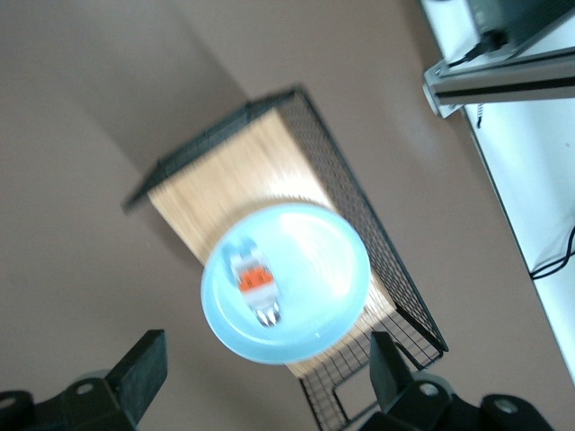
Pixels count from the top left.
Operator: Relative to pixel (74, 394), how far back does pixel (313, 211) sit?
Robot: Pixel (313, 211) sits 261 mm further back.
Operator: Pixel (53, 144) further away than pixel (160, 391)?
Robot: Nope.
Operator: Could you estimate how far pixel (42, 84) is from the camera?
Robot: I'd say 415 mm.
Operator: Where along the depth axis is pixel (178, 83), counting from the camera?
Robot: I'd estimate 450 mm.
